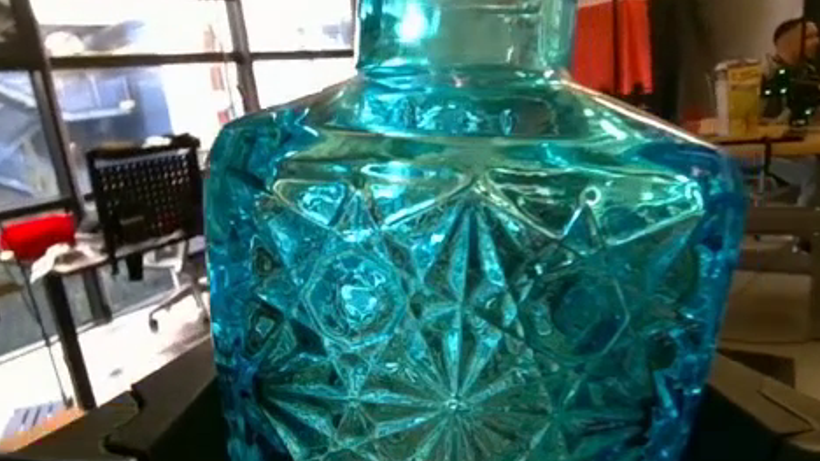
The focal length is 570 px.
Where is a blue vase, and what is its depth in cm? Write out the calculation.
Location: (475, 230)
Endpoints: (209, 242), (738, 239)
Span in pixels = √((738 - 209)² + (242 - 239)²) = 529 px
Actual span ≈ 6.6 cm
Depth = focal length · actual span / span in pixels = 570 · 6.6 / 529 = 7.1 cm
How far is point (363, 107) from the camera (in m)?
0.08
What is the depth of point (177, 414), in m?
0.07
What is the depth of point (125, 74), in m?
3.84
